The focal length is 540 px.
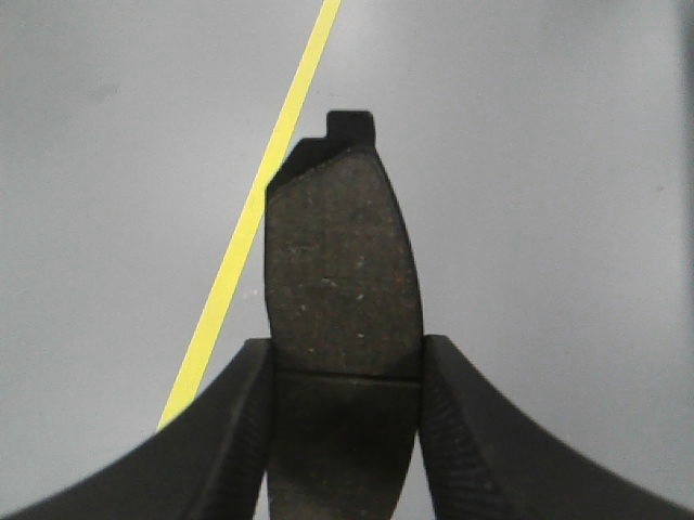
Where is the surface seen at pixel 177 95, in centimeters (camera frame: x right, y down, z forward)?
(-49.1, -42.9, 156.8)

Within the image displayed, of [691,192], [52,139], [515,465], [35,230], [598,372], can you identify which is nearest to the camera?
[515,465]

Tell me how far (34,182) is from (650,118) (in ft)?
5.301

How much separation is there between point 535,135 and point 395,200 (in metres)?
1.344

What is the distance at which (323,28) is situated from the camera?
1.644m

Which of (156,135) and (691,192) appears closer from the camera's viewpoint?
(691,192)

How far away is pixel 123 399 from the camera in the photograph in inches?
44.85

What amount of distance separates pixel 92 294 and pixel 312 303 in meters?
1.294

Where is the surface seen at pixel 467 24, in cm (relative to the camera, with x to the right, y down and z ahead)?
(35.6, -64.3, 158.3)

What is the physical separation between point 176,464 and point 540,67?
62.40 inches

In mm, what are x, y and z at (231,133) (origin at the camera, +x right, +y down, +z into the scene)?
(-314, -299, 1470)

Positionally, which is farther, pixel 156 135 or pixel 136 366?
pixel 156 135

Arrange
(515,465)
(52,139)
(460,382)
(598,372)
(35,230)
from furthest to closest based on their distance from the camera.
(52,139), (35,230), (598,372), (460,382), (515,465)

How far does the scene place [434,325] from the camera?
3.767ft

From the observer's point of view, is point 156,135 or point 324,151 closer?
point 324,151

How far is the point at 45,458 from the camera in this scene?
109.8 centimetres

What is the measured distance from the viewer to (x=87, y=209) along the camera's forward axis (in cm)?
140.0

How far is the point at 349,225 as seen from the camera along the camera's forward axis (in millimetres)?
126

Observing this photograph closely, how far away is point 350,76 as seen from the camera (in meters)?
1.530

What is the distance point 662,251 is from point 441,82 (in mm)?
697

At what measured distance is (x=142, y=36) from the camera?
5.649ft

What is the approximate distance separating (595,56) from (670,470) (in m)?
1.046

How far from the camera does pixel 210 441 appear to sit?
0.077m
